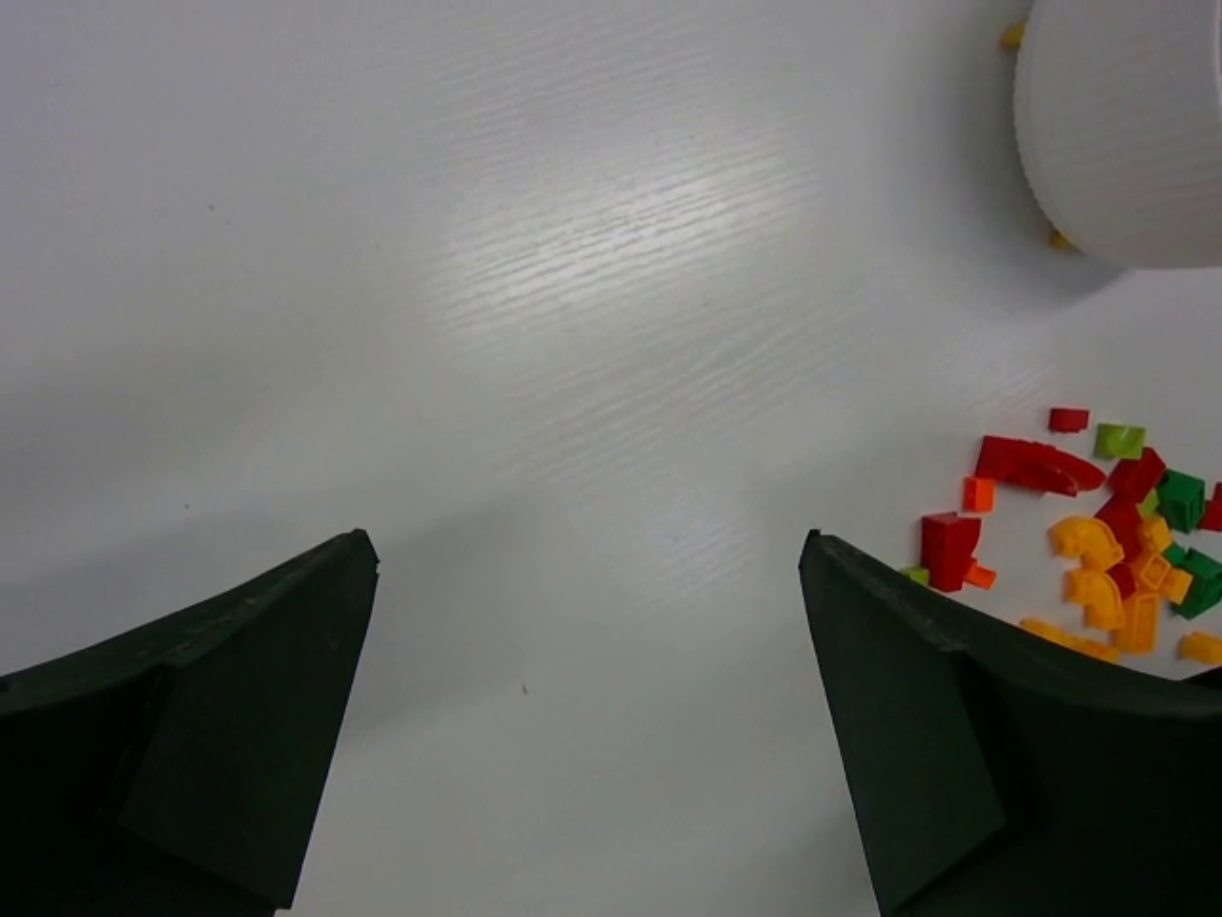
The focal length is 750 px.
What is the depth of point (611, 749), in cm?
29.6
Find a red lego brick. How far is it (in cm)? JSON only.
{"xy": [1135, 476], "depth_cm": 36.3}
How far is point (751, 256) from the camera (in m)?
0.286
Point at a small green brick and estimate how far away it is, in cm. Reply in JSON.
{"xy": [1117, 440], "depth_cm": 35.8}
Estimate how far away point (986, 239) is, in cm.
32.2
